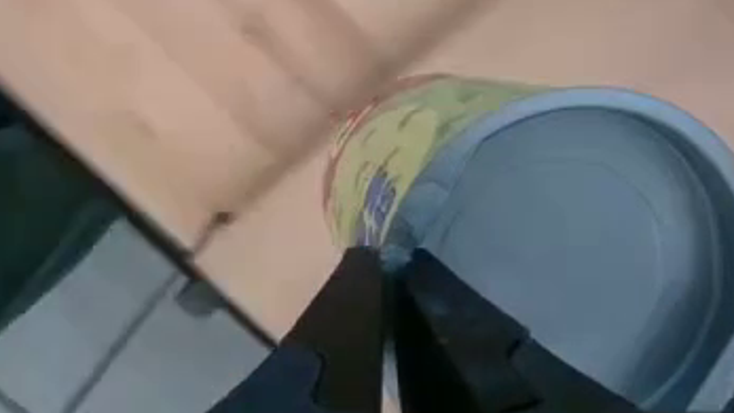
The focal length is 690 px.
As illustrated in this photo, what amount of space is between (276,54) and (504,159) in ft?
0.848

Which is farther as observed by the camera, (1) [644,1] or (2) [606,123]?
(1) [644,1]

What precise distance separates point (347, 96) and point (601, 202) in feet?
0.815

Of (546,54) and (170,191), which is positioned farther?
(170,191)

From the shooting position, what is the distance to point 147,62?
376 mm

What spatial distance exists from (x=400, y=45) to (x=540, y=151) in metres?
0.231

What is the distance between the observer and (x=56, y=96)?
1.326 ft

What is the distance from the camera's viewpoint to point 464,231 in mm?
121

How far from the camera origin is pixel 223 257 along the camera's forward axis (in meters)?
0.382

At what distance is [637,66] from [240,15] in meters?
0.193

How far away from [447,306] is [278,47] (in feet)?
0.953

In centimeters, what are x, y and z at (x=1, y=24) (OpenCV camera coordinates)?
(-21.6, -10.7, 38.5)

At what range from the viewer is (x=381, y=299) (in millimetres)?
86

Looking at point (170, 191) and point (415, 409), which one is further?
point (170, 191)

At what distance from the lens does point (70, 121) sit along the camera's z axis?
41.1cm

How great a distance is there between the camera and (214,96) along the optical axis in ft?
1.241

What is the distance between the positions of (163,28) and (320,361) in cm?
33.1

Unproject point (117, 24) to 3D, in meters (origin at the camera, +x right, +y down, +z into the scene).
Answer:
(-0.139, -0.101, 0.368)

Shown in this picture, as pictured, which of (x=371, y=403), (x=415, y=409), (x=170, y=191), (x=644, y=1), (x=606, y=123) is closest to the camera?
(x=371, y=403)

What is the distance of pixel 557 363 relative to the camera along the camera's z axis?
71mm

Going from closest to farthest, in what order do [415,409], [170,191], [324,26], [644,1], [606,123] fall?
[415,409] < [606,123] < [644,1] < [324,26] < [170,191]

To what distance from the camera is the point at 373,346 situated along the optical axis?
73 millimetres

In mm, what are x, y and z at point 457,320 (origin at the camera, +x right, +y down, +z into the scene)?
(10, 13, 80)
